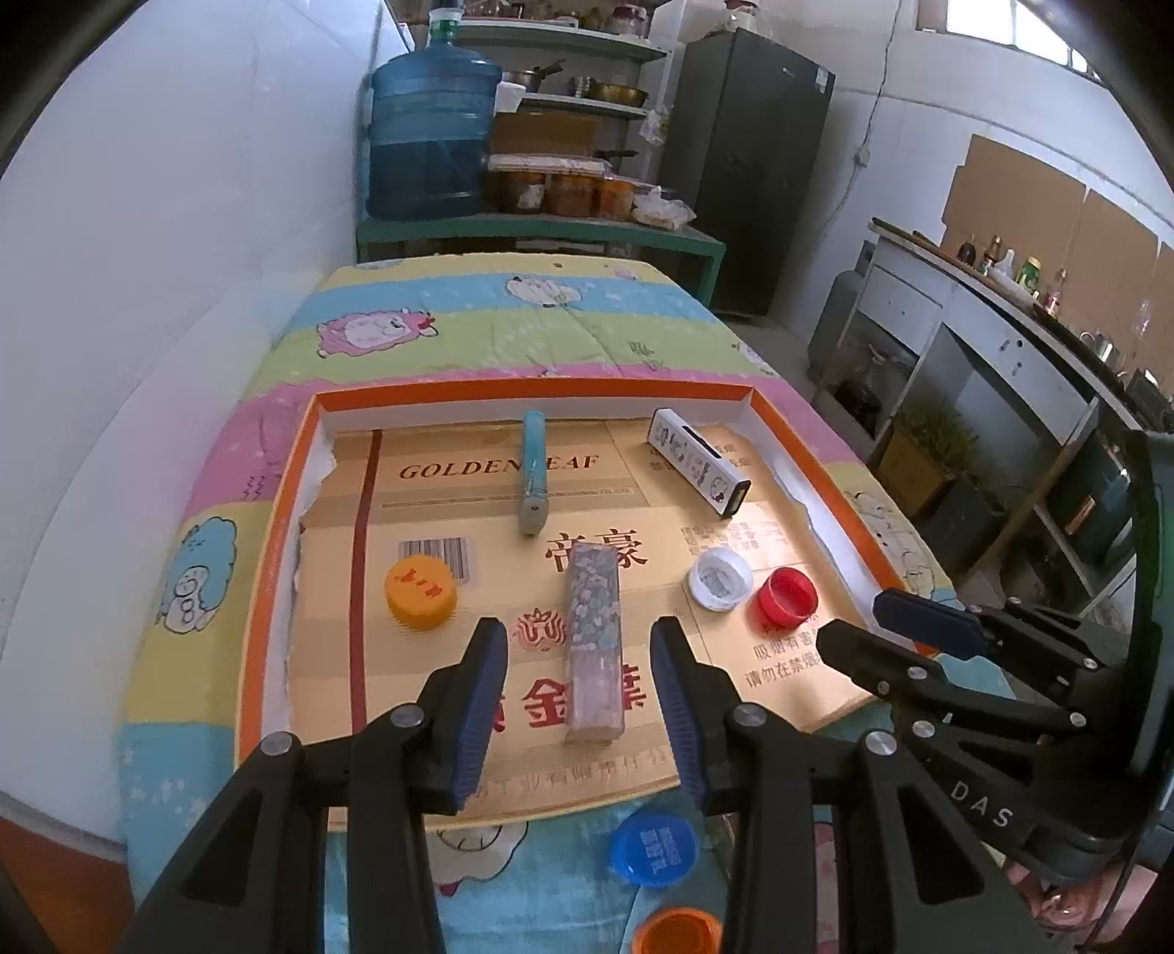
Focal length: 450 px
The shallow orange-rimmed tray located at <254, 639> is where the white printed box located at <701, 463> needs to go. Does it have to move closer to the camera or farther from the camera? closer
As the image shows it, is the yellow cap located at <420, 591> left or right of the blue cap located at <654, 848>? left
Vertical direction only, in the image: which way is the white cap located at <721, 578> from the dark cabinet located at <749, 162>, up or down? down
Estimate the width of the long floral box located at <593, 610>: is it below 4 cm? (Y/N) Y
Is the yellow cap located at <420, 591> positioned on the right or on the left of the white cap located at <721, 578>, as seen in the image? left
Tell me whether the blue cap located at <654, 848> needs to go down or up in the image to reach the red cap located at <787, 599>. up
